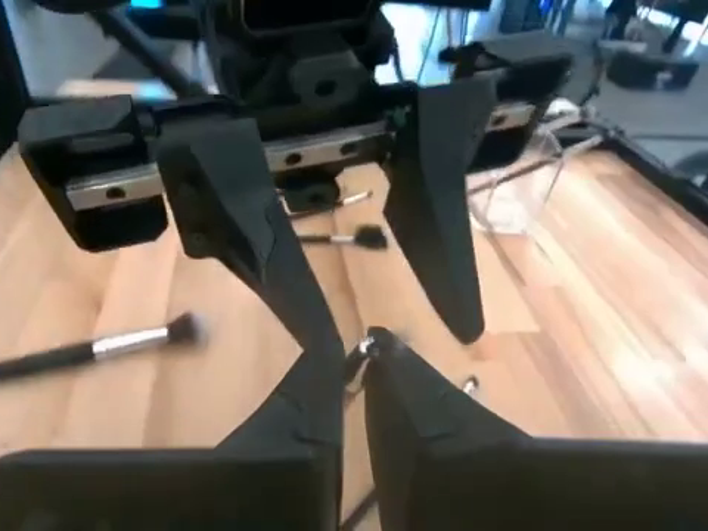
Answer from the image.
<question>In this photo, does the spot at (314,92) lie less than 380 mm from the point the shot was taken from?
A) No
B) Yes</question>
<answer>B</answer>
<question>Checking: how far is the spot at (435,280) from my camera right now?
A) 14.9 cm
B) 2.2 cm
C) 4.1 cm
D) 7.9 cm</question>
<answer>A</answer>
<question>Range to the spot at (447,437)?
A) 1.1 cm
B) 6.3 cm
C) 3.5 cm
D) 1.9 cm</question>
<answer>B</answer>
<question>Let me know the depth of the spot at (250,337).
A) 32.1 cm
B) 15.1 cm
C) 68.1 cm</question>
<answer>A</answer>
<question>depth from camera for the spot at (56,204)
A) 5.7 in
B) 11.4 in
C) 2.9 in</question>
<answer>A</answer>
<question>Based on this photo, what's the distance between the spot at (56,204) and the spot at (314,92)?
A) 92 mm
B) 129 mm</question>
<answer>A</answer>
